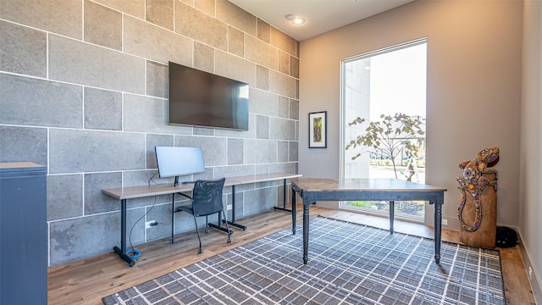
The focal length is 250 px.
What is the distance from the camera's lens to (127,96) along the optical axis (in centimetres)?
290

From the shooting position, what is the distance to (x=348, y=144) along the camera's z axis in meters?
4.86

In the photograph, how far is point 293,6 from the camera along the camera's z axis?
4.11 meters

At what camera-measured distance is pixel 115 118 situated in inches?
111

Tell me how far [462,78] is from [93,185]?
4807mm

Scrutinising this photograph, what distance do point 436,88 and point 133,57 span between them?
411 centimetres

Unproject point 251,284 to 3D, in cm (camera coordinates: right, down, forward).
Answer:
(-17, 111, 214)

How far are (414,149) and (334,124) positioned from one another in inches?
58.2

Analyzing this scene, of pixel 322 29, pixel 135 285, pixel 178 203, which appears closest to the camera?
pixel 135 285

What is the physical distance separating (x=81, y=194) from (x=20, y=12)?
5.69 feet

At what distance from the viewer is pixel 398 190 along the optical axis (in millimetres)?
2439

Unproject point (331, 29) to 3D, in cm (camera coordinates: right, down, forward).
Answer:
(116, -236, 486)

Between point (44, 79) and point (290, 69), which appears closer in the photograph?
point (44, 79)

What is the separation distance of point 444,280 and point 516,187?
75.1 inches

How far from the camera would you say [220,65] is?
12.9ft

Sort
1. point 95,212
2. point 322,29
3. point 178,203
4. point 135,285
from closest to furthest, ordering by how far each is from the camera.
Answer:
point 135,285
point 95,212
point 178,203
point 322,29

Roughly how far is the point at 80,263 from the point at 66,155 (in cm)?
108

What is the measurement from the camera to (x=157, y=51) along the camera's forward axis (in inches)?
124

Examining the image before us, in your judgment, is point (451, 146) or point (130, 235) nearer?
point (130, 235)

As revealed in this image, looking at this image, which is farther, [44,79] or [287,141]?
[287,141]

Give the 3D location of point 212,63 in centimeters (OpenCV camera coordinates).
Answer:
(-88, -134, 380)

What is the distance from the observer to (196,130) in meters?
3.62

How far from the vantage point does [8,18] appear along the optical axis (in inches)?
86.4
